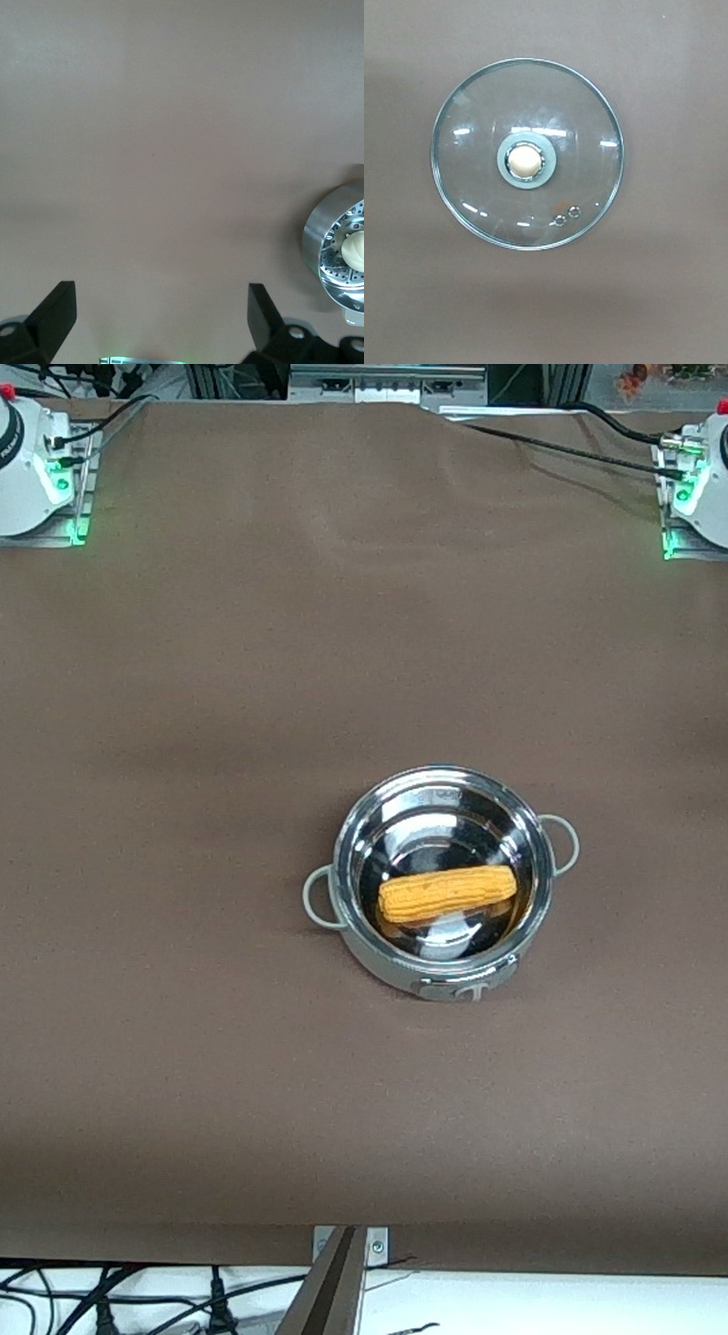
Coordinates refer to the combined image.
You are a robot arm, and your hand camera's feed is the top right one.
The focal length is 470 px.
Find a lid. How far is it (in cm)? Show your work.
Location: (478, 163)
Edge pixels: (458, 86), (595, 223)
Size in pixels = √((595 - 458)² + (223 - 86)²) = 194 px
True size ≈ 24.1 cm
Depth = focal length × true size / size in pixels = 470 × 24.1 / 194 = 58.4 cm
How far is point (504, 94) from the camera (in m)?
0.578
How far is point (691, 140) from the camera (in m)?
0.593
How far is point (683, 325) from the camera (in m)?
0.631
